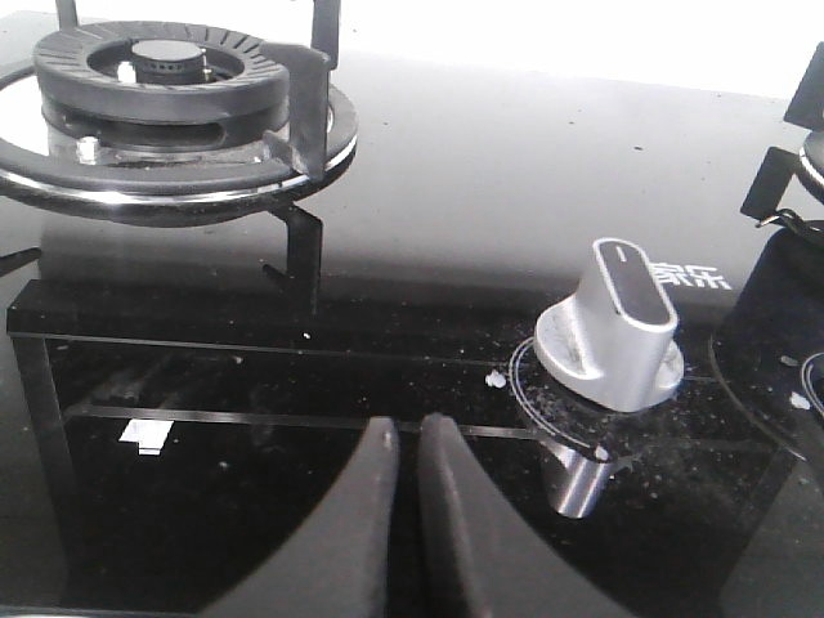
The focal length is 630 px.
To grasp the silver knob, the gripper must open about 1.5 in.
